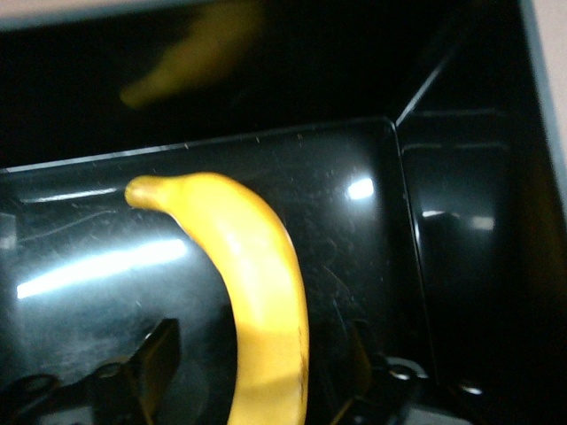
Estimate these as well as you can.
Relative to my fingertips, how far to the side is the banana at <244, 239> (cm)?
0.8 centimetres left

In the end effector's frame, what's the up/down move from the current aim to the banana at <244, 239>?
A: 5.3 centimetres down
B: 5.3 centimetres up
B

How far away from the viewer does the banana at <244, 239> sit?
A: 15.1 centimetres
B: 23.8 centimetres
A

